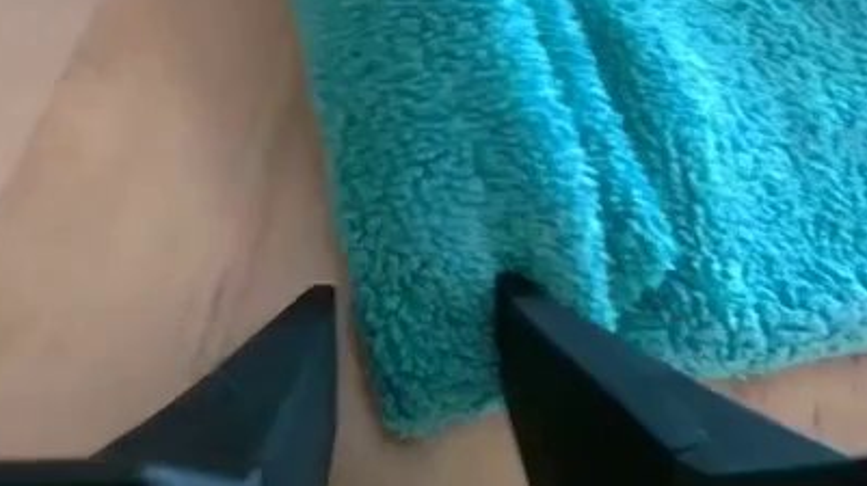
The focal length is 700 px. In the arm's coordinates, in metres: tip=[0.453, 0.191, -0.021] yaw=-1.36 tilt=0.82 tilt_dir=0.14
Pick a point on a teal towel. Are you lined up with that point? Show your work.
Teal towel: pixel (677, 76)
Going straight down, the gripper lands at: (416, 314)
Error right in the image ≈ 0.047 m
Error up in the image ≈ 0.042 m
Image right, in the arm's axes = (cos(yaw), sin(yaw)) = (cos(-1.36), sin(-1.36)) = (0.209, -0.978)
Image up, in the arm's axes = (-sin(yaw), cos(yaw)) = (0.978, 0.209)
Move = error right · image right + error up · image up = 0.047 · (0.209, -0.978) + 0.042 · (0.978, 0.209) = (0.051, -0.037) m
Goal = tip + move = (0.453, 0.191) + (0.051, -0.037) = (0.504, 0.154) m
Length of the move = √(0.051² + (-0.037)²) = 0.063 m
Lined up (within 0.02 m)? 0.063 ≥ 0.02, so no
